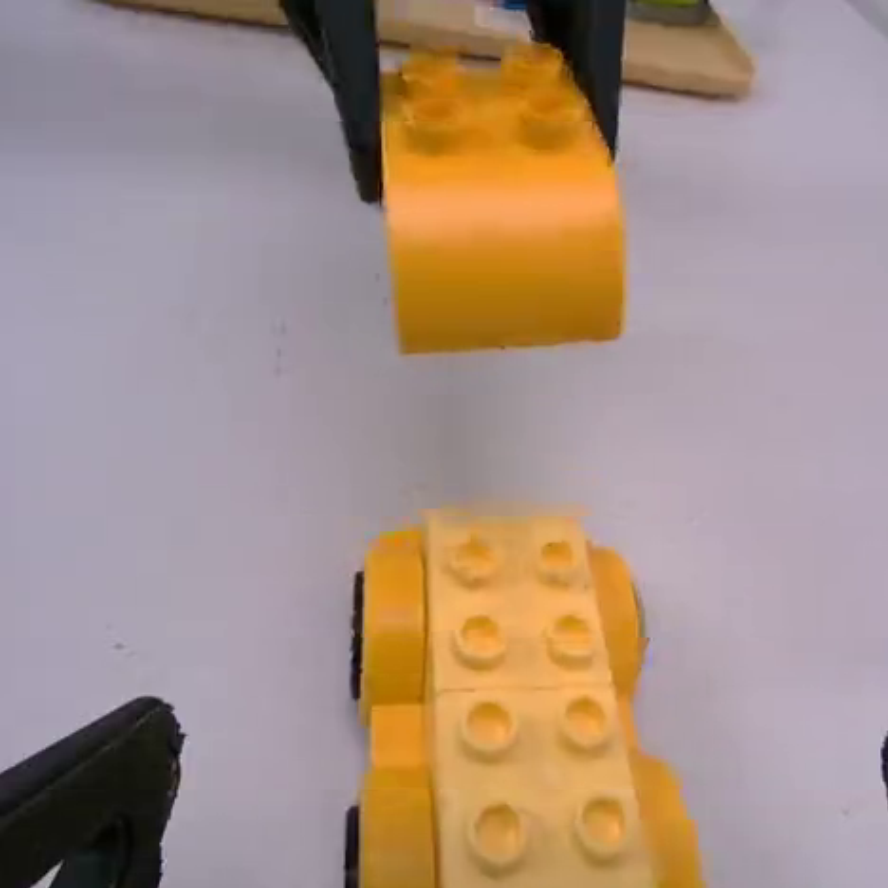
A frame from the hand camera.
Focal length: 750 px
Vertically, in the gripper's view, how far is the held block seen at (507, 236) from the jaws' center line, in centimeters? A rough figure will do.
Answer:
6 centimeters up
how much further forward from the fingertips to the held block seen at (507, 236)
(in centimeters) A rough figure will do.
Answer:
~3 centimeters
